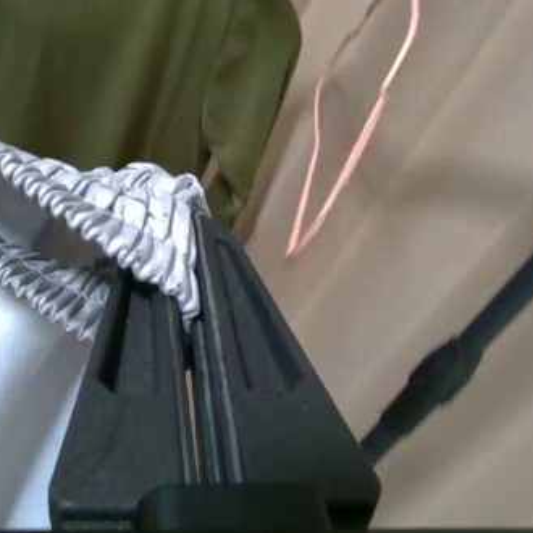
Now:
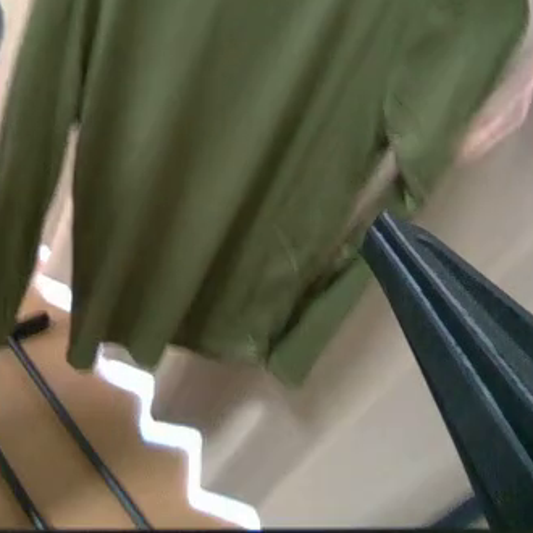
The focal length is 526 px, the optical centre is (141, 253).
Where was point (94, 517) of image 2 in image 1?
out of view
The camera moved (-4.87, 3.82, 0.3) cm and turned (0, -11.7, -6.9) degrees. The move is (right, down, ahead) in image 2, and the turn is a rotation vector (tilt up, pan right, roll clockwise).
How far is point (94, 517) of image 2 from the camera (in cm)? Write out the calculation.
Same point in image 1: out of view, so can't triangulate
Depth ≈ 89.3 cm
